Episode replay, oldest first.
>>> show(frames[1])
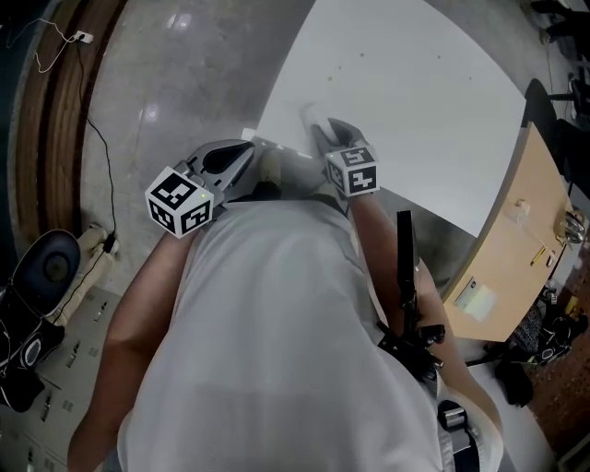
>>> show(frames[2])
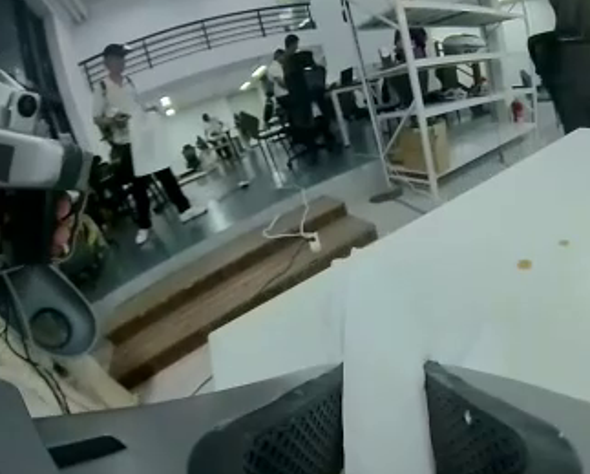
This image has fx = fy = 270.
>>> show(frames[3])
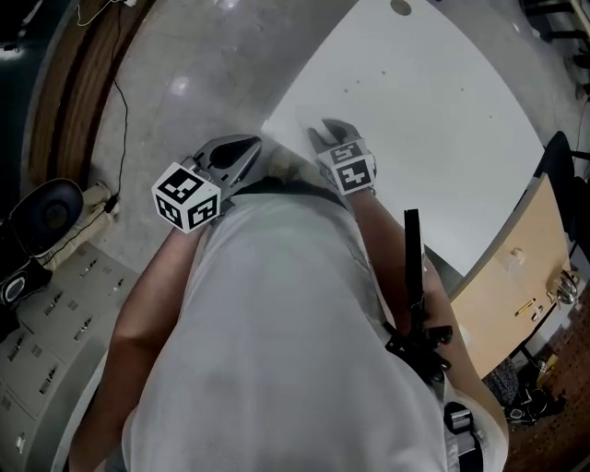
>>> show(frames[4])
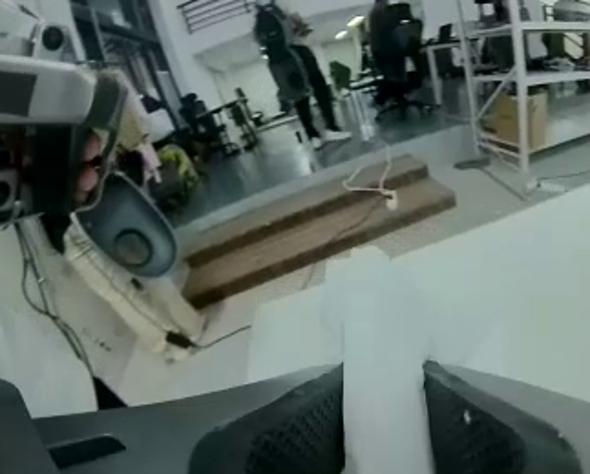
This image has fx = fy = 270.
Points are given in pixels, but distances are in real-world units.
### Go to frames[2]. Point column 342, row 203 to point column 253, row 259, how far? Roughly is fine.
74 centimetres.

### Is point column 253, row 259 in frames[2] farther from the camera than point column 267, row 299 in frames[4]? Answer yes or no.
Yes.

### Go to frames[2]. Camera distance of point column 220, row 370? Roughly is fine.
17 centimetres.

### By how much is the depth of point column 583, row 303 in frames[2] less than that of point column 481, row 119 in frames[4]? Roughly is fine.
170 centimetres.

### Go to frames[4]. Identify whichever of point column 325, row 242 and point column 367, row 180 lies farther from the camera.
Point column 367, row 180.

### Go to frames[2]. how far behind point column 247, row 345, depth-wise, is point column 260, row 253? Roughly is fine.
164 centimetres.

